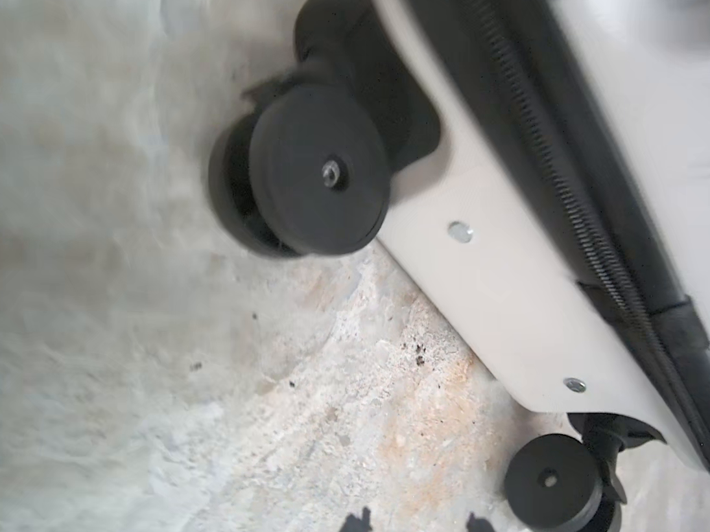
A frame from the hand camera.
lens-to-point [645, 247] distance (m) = 0.13
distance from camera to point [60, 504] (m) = 0.14
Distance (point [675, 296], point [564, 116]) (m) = 0.07
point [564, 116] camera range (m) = 0.12
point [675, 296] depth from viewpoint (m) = 0.14
